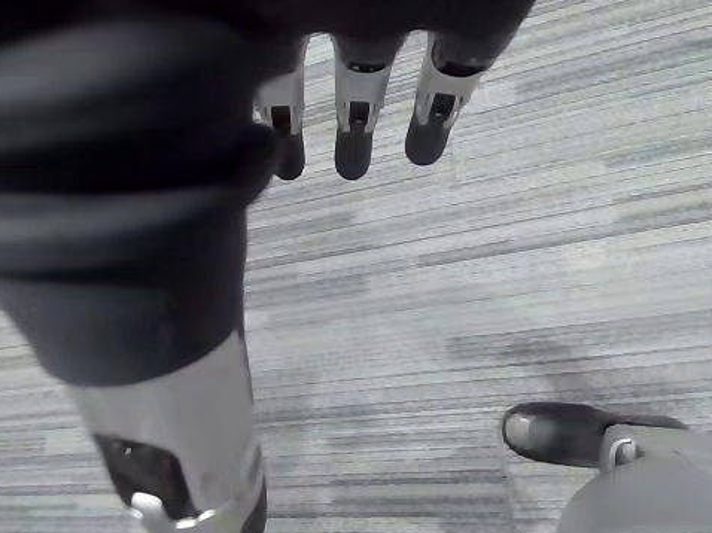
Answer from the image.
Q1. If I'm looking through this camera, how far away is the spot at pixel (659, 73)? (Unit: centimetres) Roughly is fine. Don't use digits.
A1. Sixty-three centimetres

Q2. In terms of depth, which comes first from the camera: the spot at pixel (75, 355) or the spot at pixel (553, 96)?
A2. The spot at pixel (75, 355)

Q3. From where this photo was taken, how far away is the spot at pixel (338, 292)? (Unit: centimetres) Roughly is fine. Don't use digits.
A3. Sixty-eight centimetres

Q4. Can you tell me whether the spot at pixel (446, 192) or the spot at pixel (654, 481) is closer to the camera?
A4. The spot at pixel (654, 481)

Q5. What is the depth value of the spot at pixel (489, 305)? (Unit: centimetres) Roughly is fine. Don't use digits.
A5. Sixty-two centimetres

